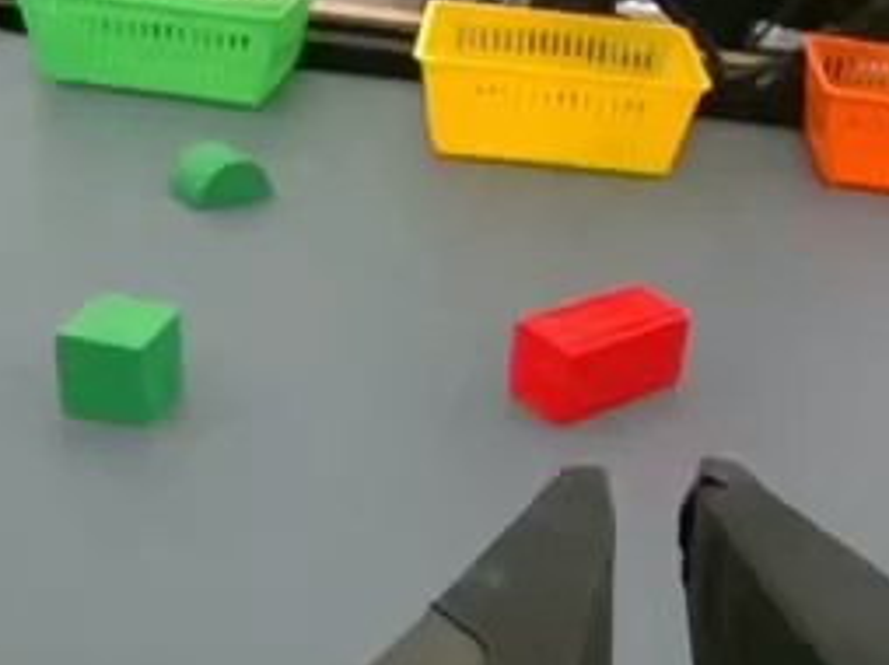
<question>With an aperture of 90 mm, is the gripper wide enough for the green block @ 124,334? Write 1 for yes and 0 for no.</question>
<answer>1</answer>
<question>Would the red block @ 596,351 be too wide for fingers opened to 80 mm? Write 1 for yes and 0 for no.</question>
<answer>0</answer>
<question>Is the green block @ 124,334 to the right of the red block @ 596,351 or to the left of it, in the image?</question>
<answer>left</answer>
